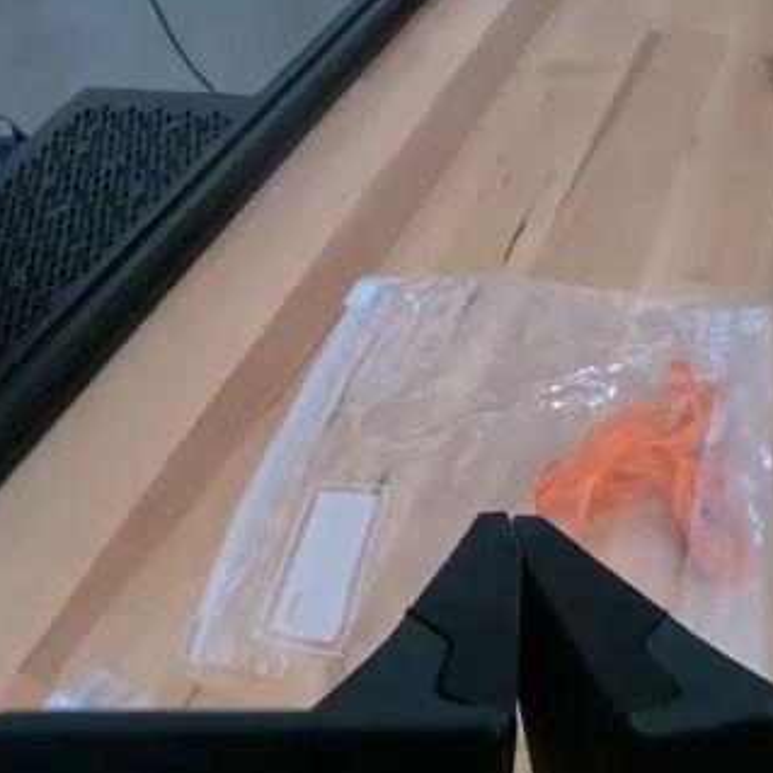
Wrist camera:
<question>width of the white label at <318, 592>?</question>
<answer>21 millimetres.</answer>
<question>Along the viewing direction, how far away is the white label at <318, 592>?</question>
<answer>227 millimetres.</answer>
<question>how big is the white label at <318, 592> lengthwise</question>
<answer>49 millimetres.</answer>
